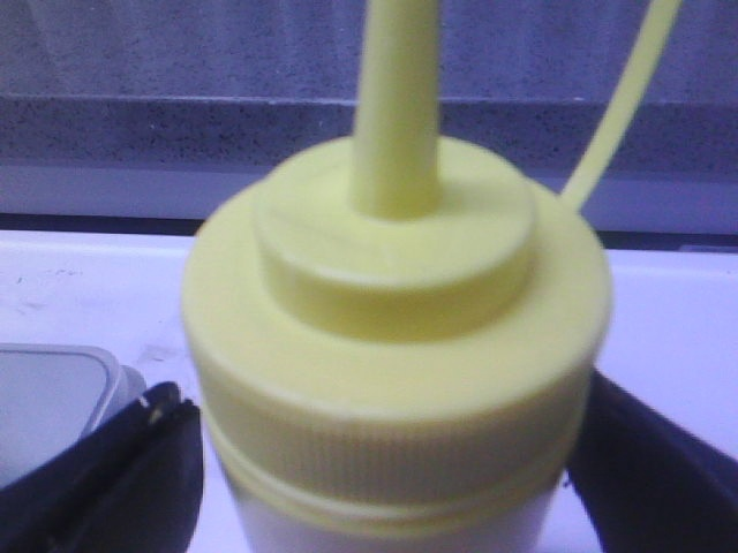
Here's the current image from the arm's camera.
Operator: Which is farther out, pixel (614, 92) or pixel (509, 536)? Reply in plain English.
Robot: Pixel (614, 92), by depth.
Operator: Locate a bottle and estimate the distance from the camera (centimetres).
Robot: (399, 300), 6.0 cm
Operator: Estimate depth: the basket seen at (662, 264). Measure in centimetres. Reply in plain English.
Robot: I can't spot any basket.
